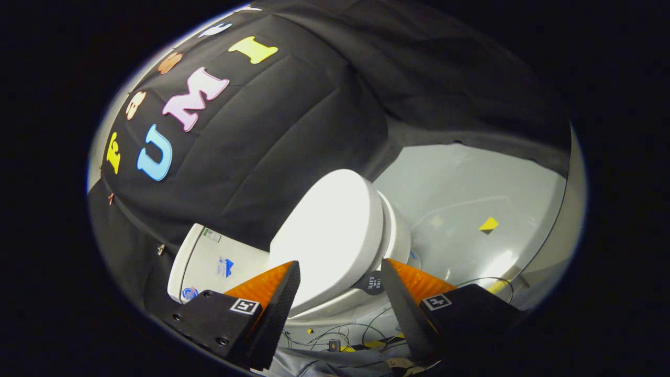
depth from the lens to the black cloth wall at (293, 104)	0.679 m.
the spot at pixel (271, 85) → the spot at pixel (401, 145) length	0.791 m.
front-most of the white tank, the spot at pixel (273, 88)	The white tank.
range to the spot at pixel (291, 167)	0.821 m.
